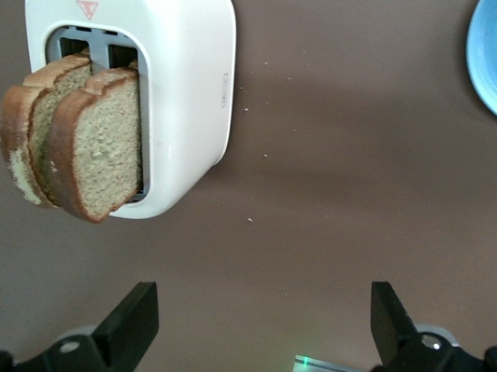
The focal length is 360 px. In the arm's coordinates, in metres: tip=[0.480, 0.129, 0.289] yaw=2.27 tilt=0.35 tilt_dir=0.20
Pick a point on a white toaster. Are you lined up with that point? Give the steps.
White toaster: pixel (158, 13)
Spot straight below the gripper: (321, 109)
Offset right in the image ≈ -0.109 m
Offset up in the image ≈ 0.115 m
Image right, in the arm's axes = (cos(yaw), sin(yaw)) = (cos(2.27), sin(2.27)) = (-0.644, 0.765)
Image up, in the arm's axes = (-sin(yaw), cos(yaw)) = (-0.765, -0.644)
Move = offset right × image right + offset up × image up = -0.109 × (-0.644, 0.765) + 0.115 × (-0.765, -0.644) = (-0.018, -0.157) m
Goal = tip + move = (0.480, 0.129) + (-0.018, -0.157) = (0.462, -0.028) m
Distance to move = √((-0.018)² + (-0.157)²) = 0.158 m
Lined up (within 0.02 m)? 0.158 ≥ 0.02, so no
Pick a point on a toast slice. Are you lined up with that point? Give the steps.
Toast slice: pixel (29, 103)
Spot straight below the gripper: (321, 109)
Offset right in the image ≈ -0.174 m
Offset up in the image ≈ 0.063 m
Image right, in the arm's axes = (cos(yaw), sin(yaw)) = (cos(2.27), sin(2.27)) = (-0.644, 0.765)
Image up, in the arm's axes = (-sin(yaw), cos(yaw)) = (-0.765, -0.644)
Move = offset right × image right + offset up × image up = -0.174 × (-0.644, 0.765) + 0.063 × (-0.765, -0.644) = (0.064, -0.174) m
Goal = tip + move = (0.480, 0.129) + (0.064, -0.174) = (0.544, -0.045) m
Distance to move = √(0.064² + (-0.174)²) = 0.185 m
Lined up (within 0.02 m)? 0.185 ≥ 0.02, so no
